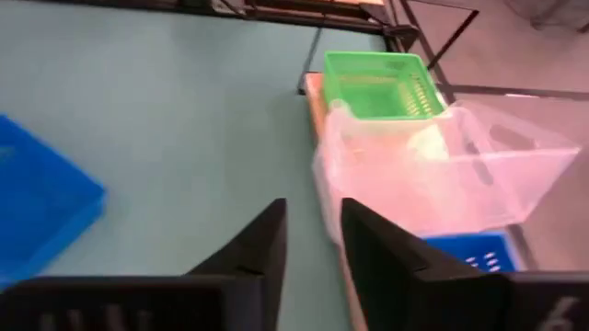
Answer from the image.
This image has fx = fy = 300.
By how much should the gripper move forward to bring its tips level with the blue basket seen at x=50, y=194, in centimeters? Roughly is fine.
19 cm
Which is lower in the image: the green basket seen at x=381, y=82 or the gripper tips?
the gripper tips
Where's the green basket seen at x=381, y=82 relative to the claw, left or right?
right
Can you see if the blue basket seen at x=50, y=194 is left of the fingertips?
yes
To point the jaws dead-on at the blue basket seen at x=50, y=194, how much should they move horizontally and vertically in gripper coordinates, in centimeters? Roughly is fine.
left by 27 cm, down by 9 cm
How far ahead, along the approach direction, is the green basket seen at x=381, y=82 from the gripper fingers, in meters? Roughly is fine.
0.37 m
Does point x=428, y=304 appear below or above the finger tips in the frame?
below
